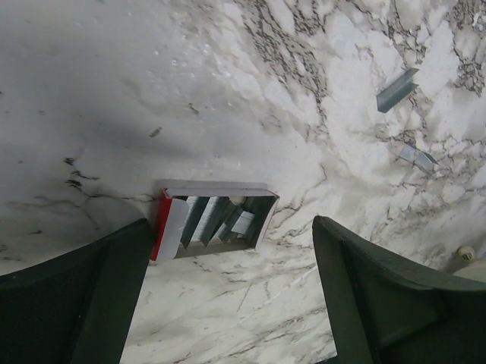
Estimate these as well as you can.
The Euclidean distance from the gripper fingertips to the marble at pixel (127, 95) is 3 inches.
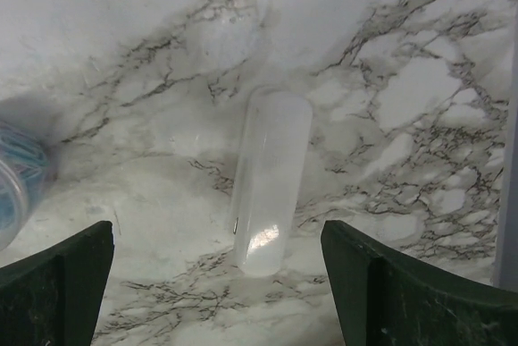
The Euclidean distance from the gripper fingertips to the marble at pixel (136, 64) is 4 inches.
